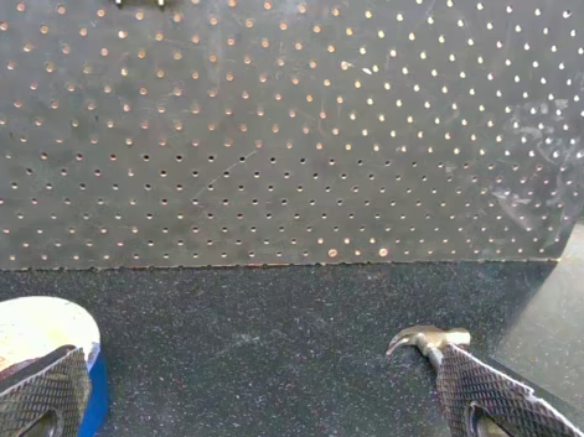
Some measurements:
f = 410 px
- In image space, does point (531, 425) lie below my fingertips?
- Yes.
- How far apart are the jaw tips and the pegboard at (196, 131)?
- Distance is 0.249 metres.
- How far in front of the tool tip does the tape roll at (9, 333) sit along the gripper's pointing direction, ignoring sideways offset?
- That'd be 0.115 metres.
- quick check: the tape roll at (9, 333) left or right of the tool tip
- Left, that's it.
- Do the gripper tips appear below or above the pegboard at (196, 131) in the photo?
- In the photo, the gripper tips are below the pegboard at (196, 131).
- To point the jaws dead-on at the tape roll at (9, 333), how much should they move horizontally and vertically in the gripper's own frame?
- It's 0.163 metres to the left and 0.106 metres down.
